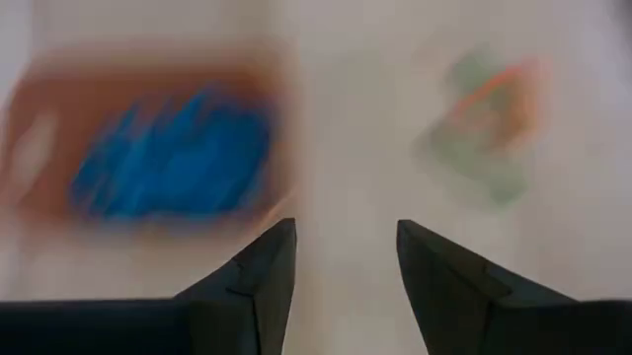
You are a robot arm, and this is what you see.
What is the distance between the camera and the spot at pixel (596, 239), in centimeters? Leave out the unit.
22.0
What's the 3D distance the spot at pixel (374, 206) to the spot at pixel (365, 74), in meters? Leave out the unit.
0.103
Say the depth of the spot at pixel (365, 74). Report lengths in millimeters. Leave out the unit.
246
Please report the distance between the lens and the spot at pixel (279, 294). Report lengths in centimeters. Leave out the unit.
8.0
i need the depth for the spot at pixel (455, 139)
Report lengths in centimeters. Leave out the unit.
23.6
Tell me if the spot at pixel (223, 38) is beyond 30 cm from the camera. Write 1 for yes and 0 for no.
0
